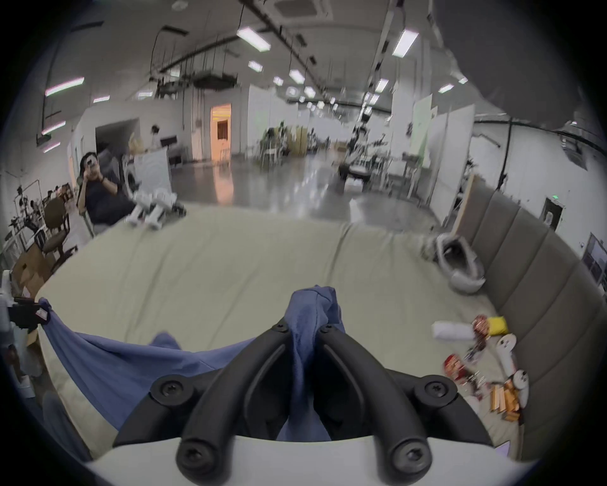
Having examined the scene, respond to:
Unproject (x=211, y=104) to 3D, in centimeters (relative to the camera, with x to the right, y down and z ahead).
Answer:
(-365.3, -553.0, 516.8)

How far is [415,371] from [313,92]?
7.933 metres

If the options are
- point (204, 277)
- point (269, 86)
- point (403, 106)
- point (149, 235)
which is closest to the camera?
point (204, 277)

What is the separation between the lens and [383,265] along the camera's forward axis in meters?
0.582

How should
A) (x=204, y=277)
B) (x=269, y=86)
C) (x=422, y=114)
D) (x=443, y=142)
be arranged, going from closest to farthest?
1. (x=204, y=277)
2. (x=443, y=142)
3. (x=422, y=114)
4. (x=269, y=86)

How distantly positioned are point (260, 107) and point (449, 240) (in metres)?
7.509

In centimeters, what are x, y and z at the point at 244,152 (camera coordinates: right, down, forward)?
(-223.2, -345.5, 607.3)

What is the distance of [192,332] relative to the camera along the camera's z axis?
32.8 cm

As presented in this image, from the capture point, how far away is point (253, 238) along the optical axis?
68.3 centimetres

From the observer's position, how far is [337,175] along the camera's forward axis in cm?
423.1

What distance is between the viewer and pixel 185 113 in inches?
189.45

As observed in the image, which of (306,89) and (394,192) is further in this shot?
(306,89)

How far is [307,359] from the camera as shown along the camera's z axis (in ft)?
0.286

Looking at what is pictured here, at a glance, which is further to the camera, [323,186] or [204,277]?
[323,186]

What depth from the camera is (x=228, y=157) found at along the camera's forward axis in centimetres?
618.7

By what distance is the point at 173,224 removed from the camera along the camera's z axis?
752 mm

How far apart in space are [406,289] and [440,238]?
35.2 centimetres

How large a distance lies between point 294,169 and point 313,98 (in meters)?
3.797

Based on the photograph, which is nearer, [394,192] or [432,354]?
[432,354]

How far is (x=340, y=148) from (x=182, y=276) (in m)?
6.828

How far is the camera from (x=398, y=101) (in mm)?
3711

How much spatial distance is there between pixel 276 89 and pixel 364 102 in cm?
341.1

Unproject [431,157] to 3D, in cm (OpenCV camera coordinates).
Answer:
(241.4, -161.4, 257.8)
